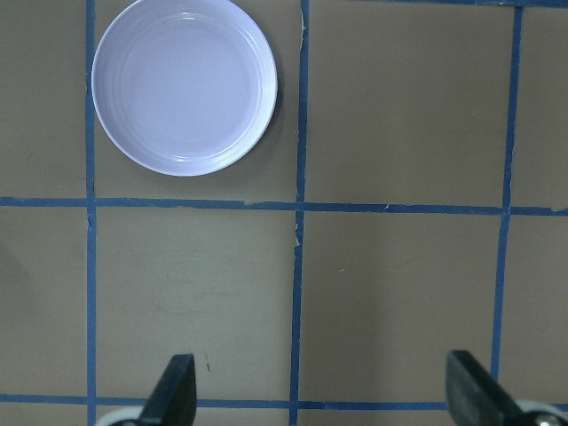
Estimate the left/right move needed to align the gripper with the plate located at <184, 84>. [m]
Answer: left by 0.131m
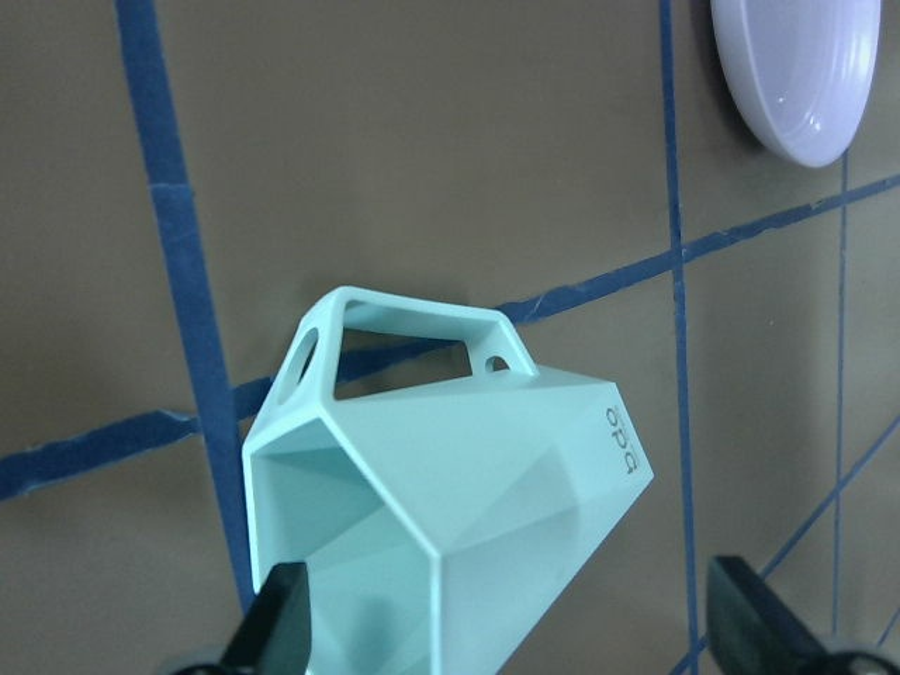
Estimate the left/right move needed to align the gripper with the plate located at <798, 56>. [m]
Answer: right by 0.195m
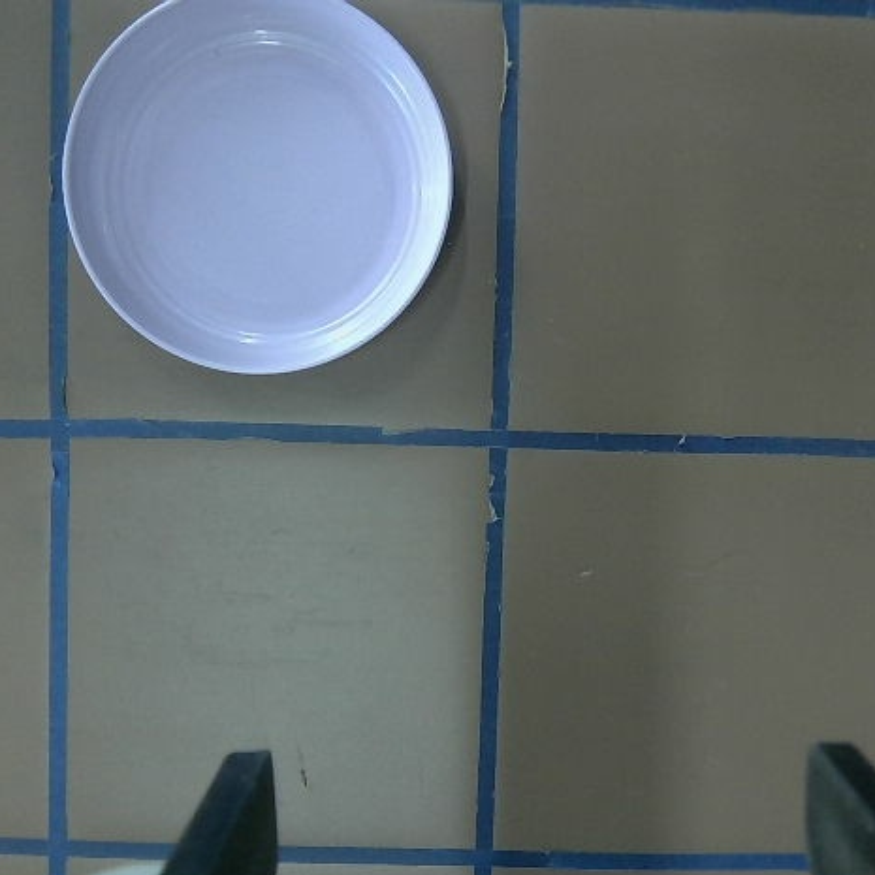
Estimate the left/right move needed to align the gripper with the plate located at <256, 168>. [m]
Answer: left by 0.129m
